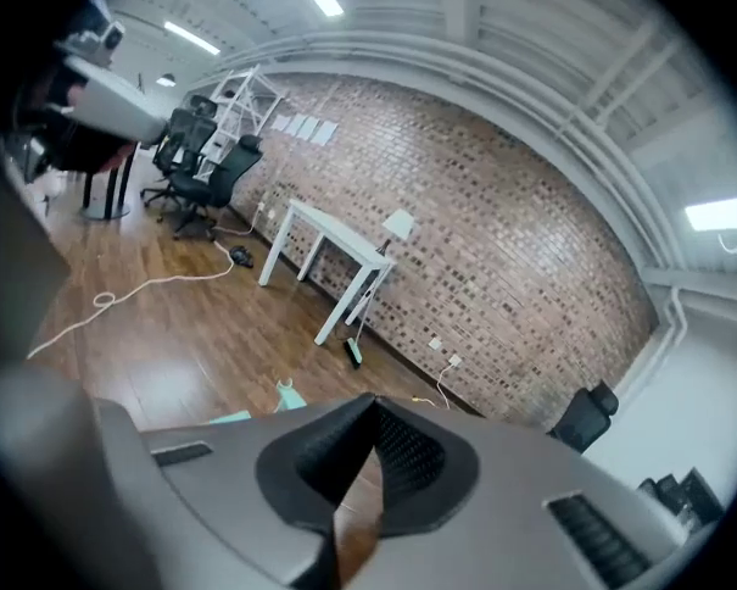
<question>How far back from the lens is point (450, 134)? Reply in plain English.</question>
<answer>The depth of point (450, 134) is 1.22 m.</answer>
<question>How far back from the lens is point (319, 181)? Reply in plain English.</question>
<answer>The depth of point (319, 181) is 1.70 m.</answer>
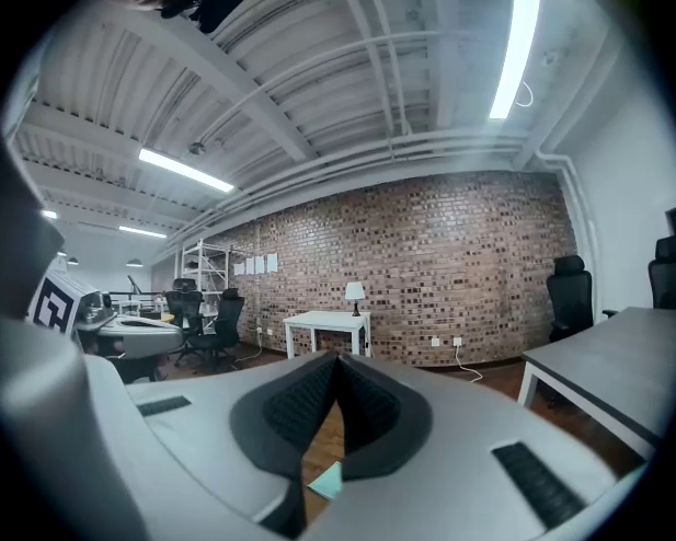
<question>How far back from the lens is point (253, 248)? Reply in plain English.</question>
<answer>The depth of point (253, 248) is 2.64 m.</answer>
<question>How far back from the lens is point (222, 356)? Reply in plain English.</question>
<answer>The depth of point (222, 356) is 1.90 m.</answer>
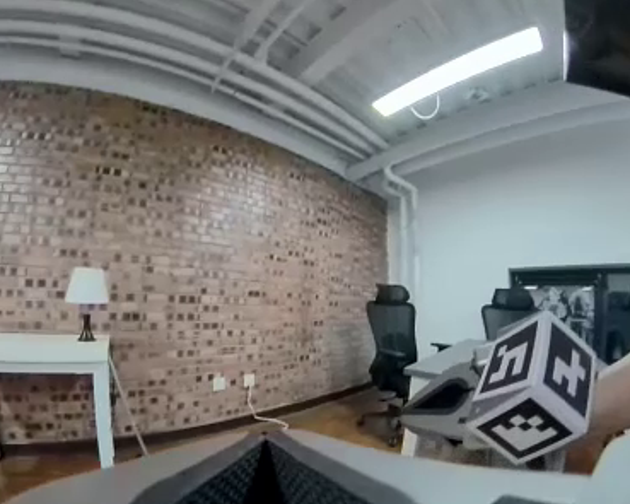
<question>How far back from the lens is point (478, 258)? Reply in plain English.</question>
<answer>The depth of point (478, 258) is 2.53 m.</answer>
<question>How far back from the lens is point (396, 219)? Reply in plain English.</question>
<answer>The depth of point (396, 219) is 3.29 m.</answer>
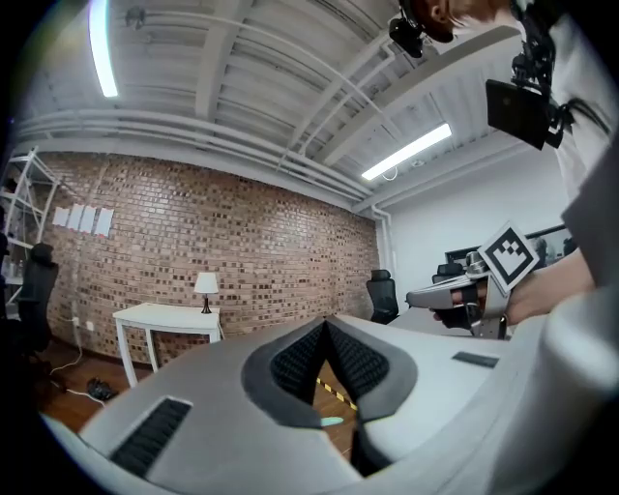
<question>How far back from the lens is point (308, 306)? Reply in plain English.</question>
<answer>The depth of point (308, 306) is 1.87 m.</answer>
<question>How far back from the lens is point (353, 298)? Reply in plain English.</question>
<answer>The depth of point (353, 298) is 2.39 m.</answer>
